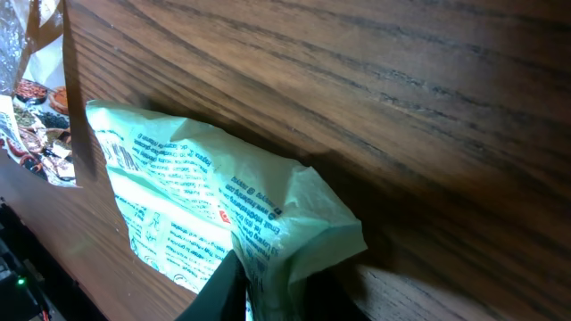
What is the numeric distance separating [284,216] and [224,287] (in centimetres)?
2.2

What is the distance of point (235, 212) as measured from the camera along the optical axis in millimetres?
80

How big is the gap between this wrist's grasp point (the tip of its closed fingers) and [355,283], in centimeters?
2.6

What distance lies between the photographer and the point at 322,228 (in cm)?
7.2

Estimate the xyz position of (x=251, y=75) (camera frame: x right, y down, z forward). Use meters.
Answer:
(-0.010, -0.026, 0.090)

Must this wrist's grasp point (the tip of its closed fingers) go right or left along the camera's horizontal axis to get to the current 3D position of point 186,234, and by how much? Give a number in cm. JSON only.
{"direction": "left", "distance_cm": 3.6}

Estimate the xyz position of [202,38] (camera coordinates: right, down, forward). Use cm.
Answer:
(-2.7, -4.0, 9.6)

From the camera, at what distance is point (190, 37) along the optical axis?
9.9 cm

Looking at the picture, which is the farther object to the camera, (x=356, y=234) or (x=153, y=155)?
(x=153, y=155)

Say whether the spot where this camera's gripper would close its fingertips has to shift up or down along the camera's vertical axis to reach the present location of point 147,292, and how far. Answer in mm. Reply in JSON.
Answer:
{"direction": "down", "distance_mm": 66}

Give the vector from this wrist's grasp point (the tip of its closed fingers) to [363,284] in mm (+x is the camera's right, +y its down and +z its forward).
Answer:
(27, 7, 1)

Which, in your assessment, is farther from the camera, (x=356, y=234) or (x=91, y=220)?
(x=91, y=220)

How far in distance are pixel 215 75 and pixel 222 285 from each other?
0.067 meters

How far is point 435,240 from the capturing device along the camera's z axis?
0.076 meters

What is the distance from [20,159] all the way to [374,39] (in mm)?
227

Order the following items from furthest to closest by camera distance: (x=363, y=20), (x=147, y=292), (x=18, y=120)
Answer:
(x=147, y=292) > (x=18, y=120) > (x=363, y=20)

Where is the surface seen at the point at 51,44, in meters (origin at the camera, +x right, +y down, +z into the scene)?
(-0.113, -0.056, 0.140)

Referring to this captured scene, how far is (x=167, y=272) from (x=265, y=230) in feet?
0.229

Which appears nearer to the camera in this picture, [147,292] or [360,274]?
[360,274]

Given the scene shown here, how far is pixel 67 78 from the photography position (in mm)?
160

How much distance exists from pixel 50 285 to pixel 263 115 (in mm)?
426

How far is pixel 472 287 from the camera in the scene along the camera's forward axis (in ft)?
0.247

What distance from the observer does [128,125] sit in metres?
0.107

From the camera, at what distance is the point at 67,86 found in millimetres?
164

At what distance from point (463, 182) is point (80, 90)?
7.32 inches

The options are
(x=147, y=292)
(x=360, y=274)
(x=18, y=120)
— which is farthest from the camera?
(x=147, y=292)

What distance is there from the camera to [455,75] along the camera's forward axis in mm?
61
